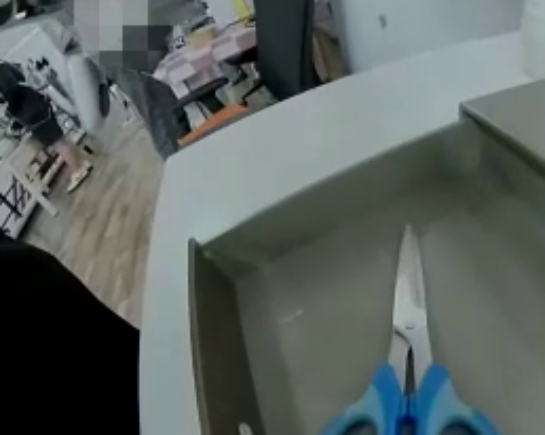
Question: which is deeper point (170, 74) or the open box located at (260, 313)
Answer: point (170, 74)

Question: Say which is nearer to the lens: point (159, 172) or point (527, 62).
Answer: point (527, 62)

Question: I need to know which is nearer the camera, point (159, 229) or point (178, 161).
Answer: point (159, 229)

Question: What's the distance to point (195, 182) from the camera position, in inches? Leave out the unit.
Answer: 13.5

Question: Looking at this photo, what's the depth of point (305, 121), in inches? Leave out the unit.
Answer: 13.5

